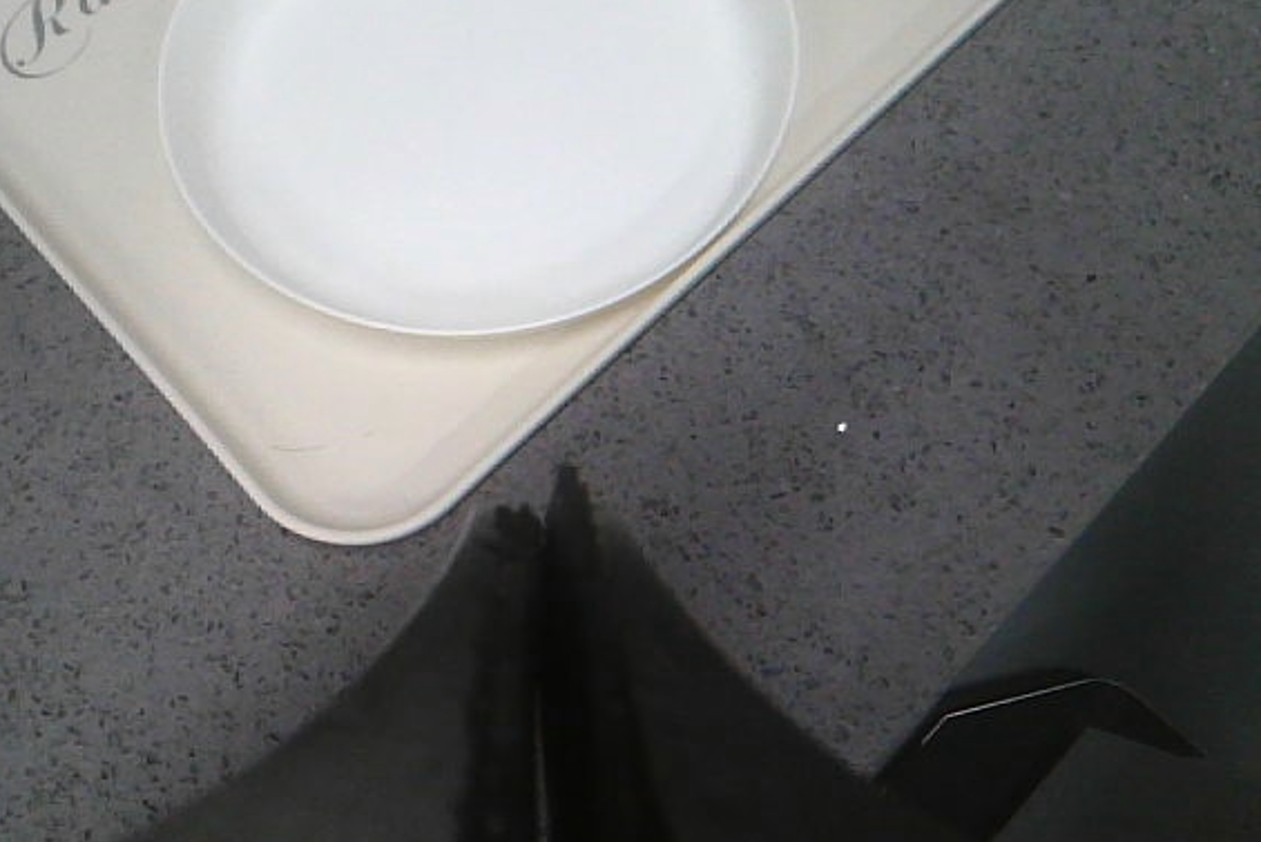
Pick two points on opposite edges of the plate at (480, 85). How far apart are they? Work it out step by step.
True size: about 18.3 cm
Edges: (161, 92), (793, 92)
Size in the image = 793 - 161 = 632 px
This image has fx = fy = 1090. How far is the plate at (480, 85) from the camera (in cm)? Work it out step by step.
Depth = focal length * true size / size in the image = 1090 * 18.3 / 632 = 31.6 cm
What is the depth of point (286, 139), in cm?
33.0
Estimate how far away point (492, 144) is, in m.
0.326
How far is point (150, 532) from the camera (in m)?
0.285
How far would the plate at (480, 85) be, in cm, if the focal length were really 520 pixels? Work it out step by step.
Depth = focal length * true size / size in the image = 520 * 18.3 / 632 = 15.1 cm
